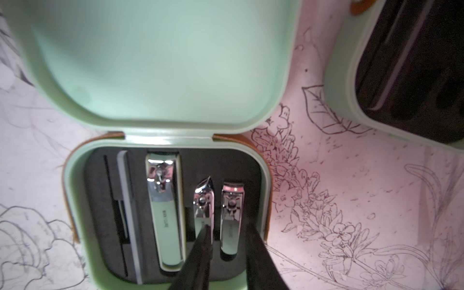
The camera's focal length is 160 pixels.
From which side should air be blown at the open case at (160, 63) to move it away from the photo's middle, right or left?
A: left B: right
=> B
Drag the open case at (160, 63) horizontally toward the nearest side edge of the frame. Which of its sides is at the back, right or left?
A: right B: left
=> A
